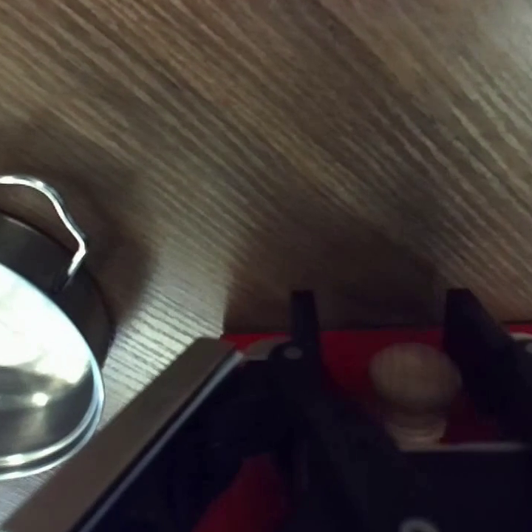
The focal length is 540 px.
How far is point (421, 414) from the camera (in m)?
0.140
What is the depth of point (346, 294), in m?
0.187
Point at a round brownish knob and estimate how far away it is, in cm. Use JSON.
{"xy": [413, 372], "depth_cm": 14.6}
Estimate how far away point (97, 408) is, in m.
0.172
